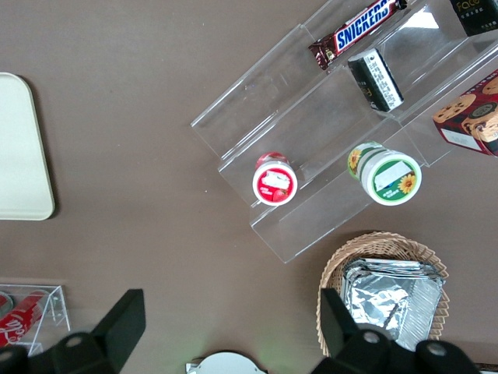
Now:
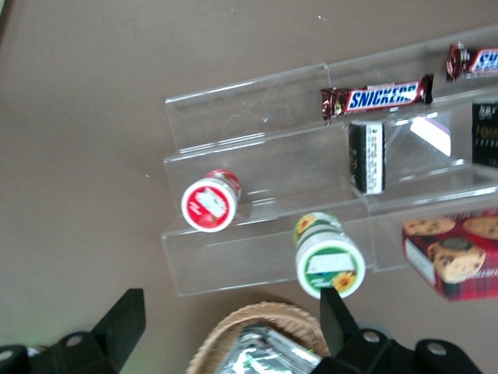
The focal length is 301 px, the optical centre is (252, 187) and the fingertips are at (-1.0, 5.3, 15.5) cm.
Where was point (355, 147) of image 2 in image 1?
[363, 79]
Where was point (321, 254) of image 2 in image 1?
[380, 172]
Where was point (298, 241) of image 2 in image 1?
[356, 174]
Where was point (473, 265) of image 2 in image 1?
out of view
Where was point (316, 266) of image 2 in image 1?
[381, 183]
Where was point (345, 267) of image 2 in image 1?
[404, 172]
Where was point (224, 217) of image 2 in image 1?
[291, 186]
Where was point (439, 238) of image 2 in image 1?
[467, 112]
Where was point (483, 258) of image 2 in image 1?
out of view
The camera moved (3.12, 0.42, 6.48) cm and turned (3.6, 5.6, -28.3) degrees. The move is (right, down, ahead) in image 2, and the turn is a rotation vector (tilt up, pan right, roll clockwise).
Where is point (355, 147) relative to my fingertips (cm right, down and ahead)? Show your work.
Match in image 1: (363, 79)
Lens distortion: small
Corrected for the turn = (363, 79) rotated by (-3.6, -5.6, 28.3) degrees = (362, 157)
Parallax in y = 157 - 147 = 10 px
Pixels from centre = 157 - 187 = -30 px
Depth = (focal length · move down - pixels from centre · move ahead) / parallax = (301 · 0.42 - (-30) · 6.48) / 10 = (126.42 - (-194.4)) / 10 = 320.82 / 10 = 32.1 cm
Right of the camera = (x - centre x) · depth / focal length = (355 - 252) · 32.1 / 301 = 11.0 cm
Down from the camera = (y - centre y) · depth / focal length = (147 - 187) · 32.1 / 301 = -4.3 cm
From the fingertips = (right, down, depth) - fingertips = (11.0, -4.3, 32.1) - (-1.0, 5.3, 15.5) = (12.0, -9.6, 16.6) cm
Would the fingertips close on that exact spot? no
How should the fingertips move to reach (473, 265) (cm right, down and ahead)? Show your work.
Match in image 1: out of view, so can't triangulate
Depth ≈ 23.4 cm
Right of the camera ≈ 17.4 cm
Down from the camera ≈ 6.1 cm
From the fingertips = (right, down, depth) - fingertips = (17.4, 6.1, 23.4) - (-1.0, 5.3, 15.5) = (18.4, 0.8, 7.9) cm
Would the fingertips close on that exact spot? no
